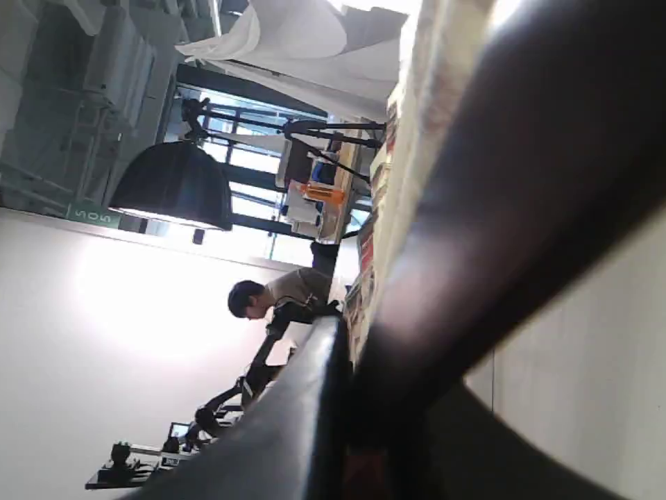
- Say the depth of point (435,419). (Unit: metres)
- roughly 0.08 m
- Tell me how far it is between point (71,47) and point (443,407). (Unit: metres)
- roughly 5.34 m
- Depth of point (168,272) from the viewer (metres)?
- roughly 4.26 m
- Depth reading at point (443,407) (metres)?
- roughly 0.08 m
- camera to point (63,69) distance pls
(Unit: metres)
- roughly 4.76 m
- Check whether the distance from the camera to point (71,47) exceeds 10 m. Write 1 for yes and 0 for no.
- 0
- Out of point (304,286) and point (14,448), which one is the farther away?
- point (14,448)
